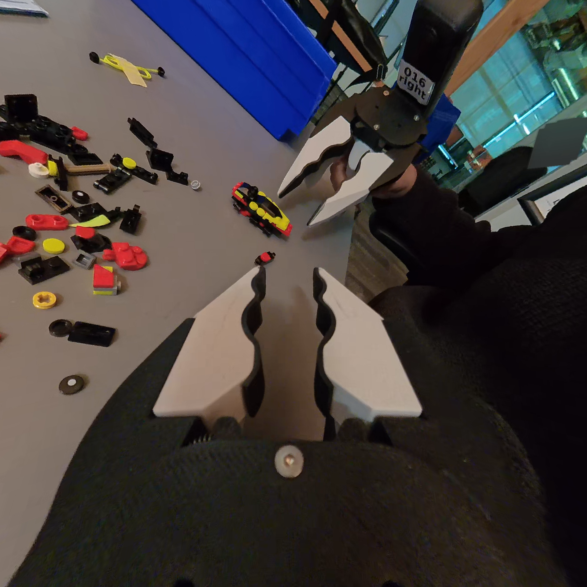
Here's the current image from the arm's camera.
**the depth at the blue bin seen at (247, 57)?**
about 30.8 cm

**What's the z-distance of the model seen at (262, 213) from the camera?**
about 22.6 cm

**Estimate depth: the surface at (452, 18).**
about 16.5 cm

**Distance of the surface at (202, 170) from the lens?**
about 23.0 cm

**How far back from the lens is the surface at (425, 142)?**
about 205.0 cm

